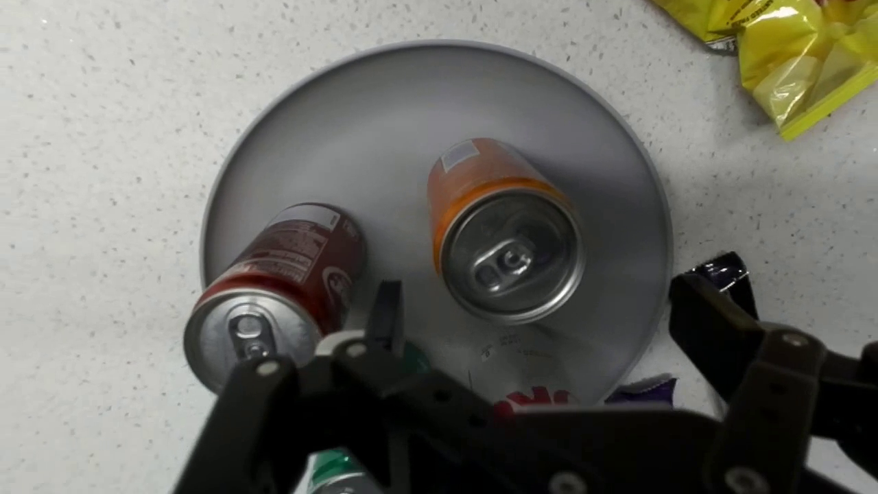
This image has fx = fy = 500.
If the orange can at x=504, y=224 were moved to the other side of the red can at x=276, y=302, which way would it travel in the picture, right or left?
left

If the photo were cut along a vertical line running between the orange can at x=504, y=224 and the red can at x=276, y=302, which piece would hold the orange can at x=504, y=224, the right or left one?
right

